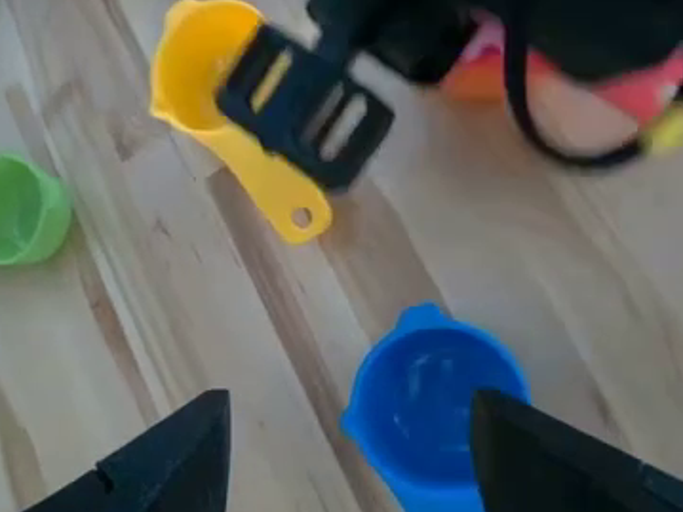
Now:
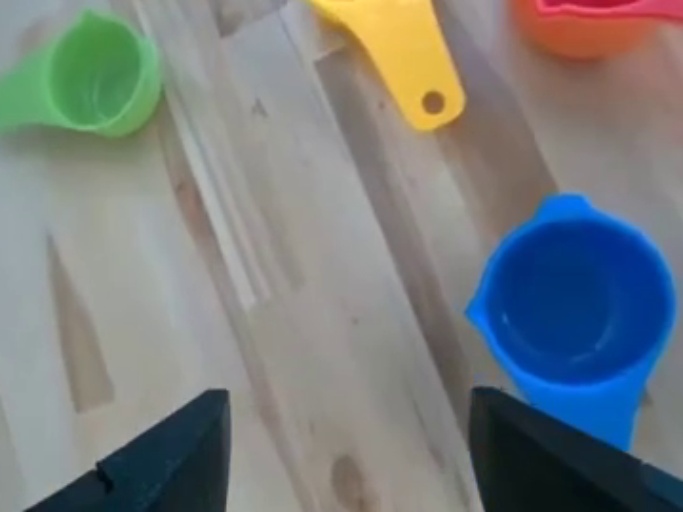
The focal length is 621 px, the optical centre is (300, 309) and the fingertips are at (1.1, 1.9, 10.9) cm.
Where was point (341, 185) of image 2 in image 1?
[238, 293]
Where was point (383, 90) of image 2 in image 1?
[257, 208]
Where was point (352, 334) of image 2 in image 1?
[260, 436]
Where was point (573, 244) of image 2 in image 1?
[433, 351]
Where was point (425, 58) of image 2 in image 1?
[286, 180]
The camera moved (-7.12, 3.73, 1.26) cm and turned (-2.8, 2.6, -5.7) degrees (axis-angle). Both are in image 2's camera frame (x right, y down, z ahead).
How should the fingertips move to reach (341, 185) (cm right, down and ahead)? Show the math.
Same point in image 1: (238, 293)
Lens distortion: small
Corrected for the turn = (238, 293) rotated by (2.8, -2.6, 5.7) degrees = (213, 255)
Parallax in x = 213 - 341 = -128 px
Pixels from centre = 213 - 300 = -87 px
Depth = (focal length * move right - pixels from centre * move ahead) / parallax = (621 * (-7.12) - (-87) * 1.26) / (-128) = (-4421.52 - (-109.62)) / (-128) = -4311.9 / (-128) = 33.7 cm
Right of the camera = (x - centre x) * depth / focal length = (341 - 300) * 33.7 / 621 = 2.2 cm
Down from the camera = (y - centre y) * depth / focal length = (185 - 309) * 33.7 / 621 = -6.7 cm
From the fingertips = (right, down, depth) - fingertips = (2.2, -6.7, 33.7) - (1.1, 1.9, 10.9) = (1.1, -8.6, 22.8) cm
Is that point where the fingertips would close? no
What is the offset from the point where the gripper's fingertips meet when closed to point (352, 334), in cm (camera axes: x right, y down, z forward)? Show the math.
Same point in image 1: (260, 436)
Lens distortion: small
Corrected for the turn = (260, 436) rotated by (2.8, -2.6, 5.7) degrees = (221, 399)
Parallax in x = 221 - 352 = -131 px
Pixels from centre = 221 - 300 = -79 px
Depth = (focal length * move right - pixels from centre * move ahead) / parallax = (621 * (-7.12) - (-79) * 1.26) / (-131) = (-4421.52 - (-99.54)) / (-131) = -4321.98 / (-131) = 33.0 cm
Right of the camera = (x - centre x) * depth / focal length = (352 - 300) * 33.0 / 621 = 2.8 cm
Down from the camera = (y - centre y) * depth / focal length = (334 - 309) * 33.0 / 621 = 1.3 cm
From the fingertips = (right, down, depth) - fingertips = (2.8, 1.3, 33.0) - (1.1, 1.9, 10.9) = (1.7, -0.6, 22.1) cm
Is that point where the fingertips would close? no
